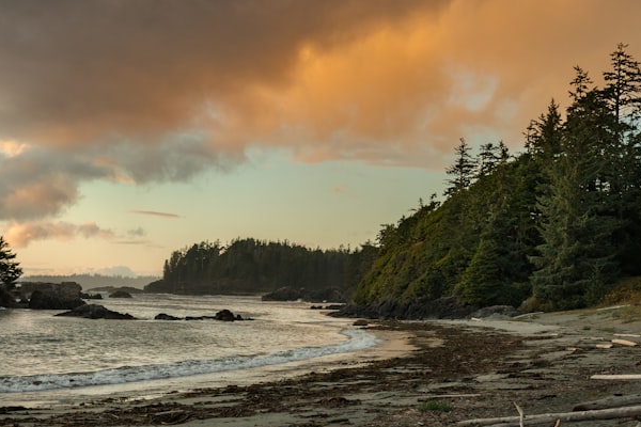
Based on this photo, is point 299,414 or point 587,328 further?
point 587,328

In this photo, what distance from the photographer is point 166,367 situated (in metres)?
27.4

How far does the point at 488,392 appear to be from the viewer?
18.3 meters

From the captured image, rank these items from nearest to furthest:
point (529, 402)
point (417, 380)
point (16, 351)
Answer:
1. point (529, 402)
2. point (417, 380)
3. point (16, 351)

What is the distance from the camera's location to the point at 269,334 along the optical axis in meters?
50.6

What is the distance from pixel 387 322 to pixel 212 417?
57.7m

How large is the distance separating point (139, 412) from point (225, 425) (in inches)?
126

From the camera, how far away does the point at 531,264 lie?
80.6 meters

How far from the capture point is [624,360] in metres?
24.6

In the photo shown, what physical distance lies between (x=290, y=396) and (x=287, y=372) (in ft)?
24.4

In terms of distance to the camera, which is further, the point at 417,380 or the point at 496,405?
the point at 417,380

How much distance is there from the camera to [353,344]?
41453mm

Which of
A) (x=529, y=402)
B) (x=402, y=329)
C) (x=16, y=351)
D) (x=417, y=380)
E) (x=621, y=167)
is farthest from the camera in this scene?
(x=621, y=167)

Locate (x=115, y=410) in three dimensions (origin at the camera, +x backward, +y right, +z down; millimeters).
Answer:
(-16888, -5548, 5348)

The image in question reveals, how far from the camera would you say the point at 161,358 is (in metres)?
31.8

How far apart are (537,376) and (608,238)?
51.3 meters

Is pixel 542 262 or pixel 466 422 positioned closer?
pixel 466 422

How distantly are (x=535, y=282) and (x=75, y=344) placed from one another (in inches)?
1881

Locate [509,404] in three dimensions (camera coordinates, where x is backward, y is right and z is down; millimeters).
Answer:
(-15690, 4556, 4651)

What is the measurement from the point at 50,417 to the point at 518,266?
69109mm

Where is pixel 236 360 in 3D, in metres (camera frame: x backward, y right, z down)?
(-30.98, -4.13, 7.22)

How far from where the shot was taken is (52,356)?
31.6 meters

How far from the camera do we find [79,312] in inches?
2927
